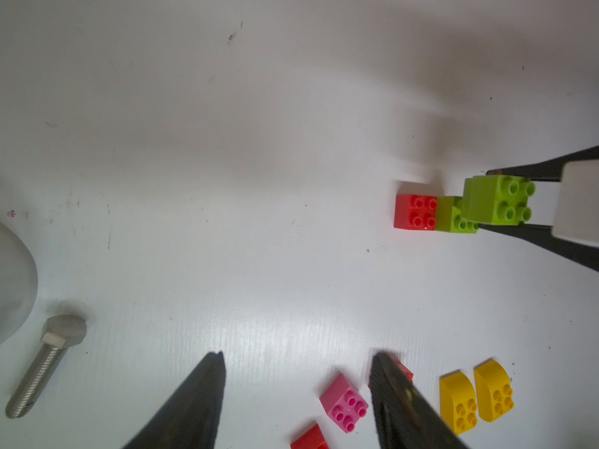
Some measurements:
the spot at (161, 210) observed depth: 19cm.
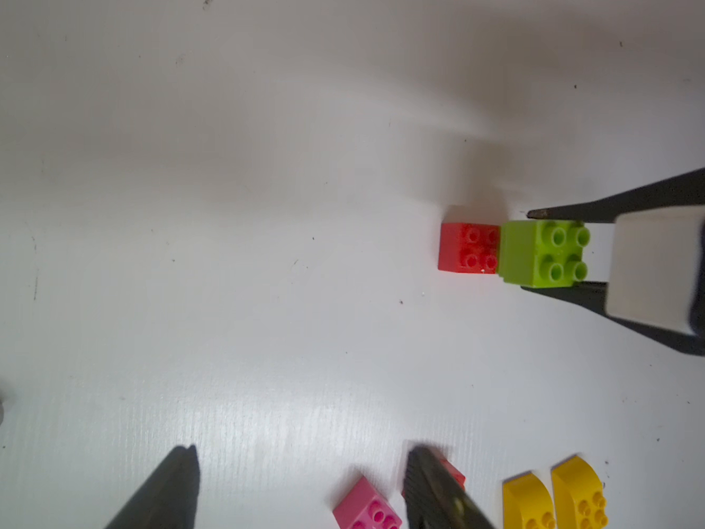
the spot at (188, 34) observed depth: 19cm.
